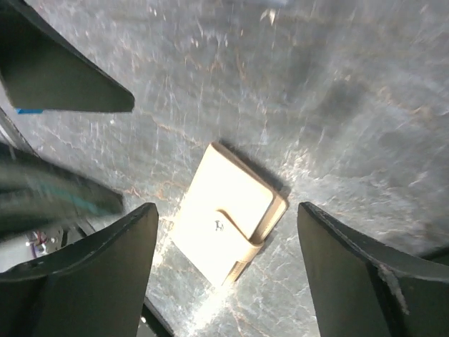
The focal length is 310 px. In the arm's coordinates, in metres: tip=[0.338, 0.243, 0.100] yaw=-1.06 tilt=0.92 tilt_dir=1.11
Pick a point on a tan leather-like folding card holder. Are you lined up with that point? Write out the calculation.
Tan leather-like folding card holder: pixel (232, 205)
Where the gripper would land if lowered straight down: (303, 179)
Error right in the picture ≈ -0.051 m
Error up in the picture ≈ -0.024 m
Picture right, in the arm's axes = (cos(yaw), sin(yaw)) = (cos(-1.06), sin(-1.06)) = (0.489, -0.872)
Picture up, in the arm's axes = (-sin(yaw), cos(yaw)) = (0.872, 0.489)
Move = error right × picture right + error up × picture up = -0.051 × (0.489, -0.872) + (-0.024) × (0.872, 0.489) = (-0.046, 0.033) m
New position = tip + move = (0.338, 0.243) + (-0.046, 0.033) = (0.292, 0.276) m
Length of the move = √((-0.046)² + 0.033²) = 0.057 m
Lined up (within 0.02 m)? 0.057 ≥ 0.02, so no
